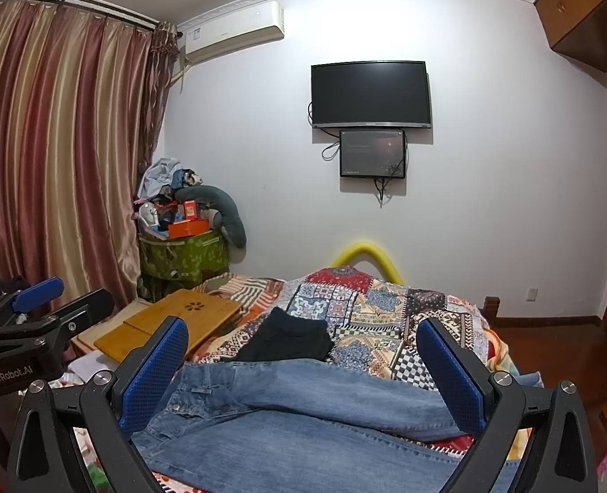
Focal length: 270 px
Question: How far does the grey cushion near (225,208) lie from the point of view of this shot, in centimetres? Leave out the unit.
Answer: 180.3

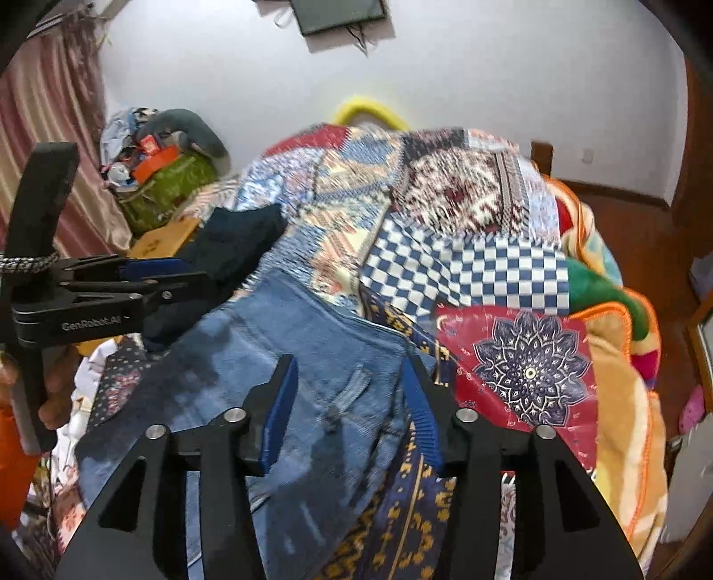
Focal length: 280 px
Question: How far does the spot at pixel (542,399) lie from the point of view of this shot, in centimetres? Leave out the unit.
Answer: 18.9

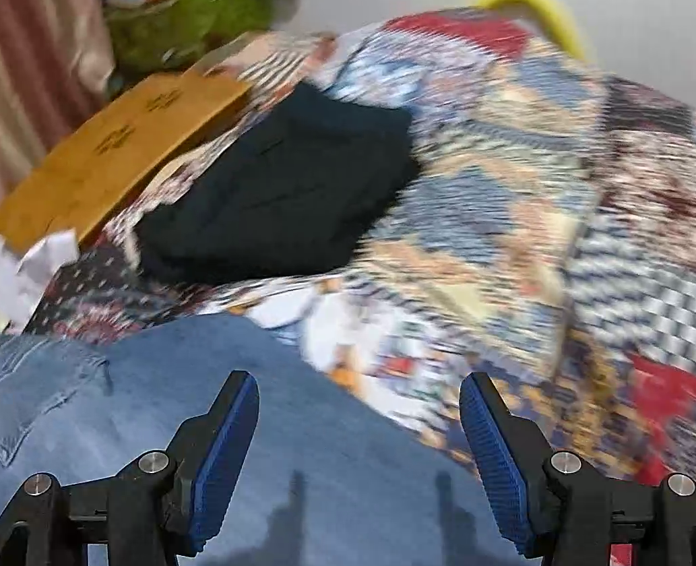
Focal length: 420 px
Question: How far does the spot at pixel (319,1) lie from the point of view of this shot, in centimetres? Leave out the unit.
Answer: 136.1

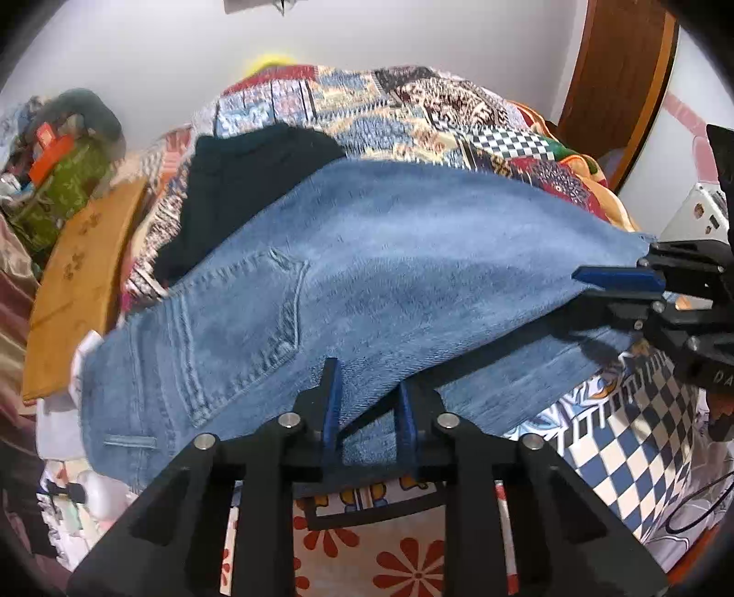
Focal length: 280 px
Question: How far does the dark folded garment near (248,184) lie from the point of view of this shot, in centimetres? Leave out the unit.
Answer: 30.5

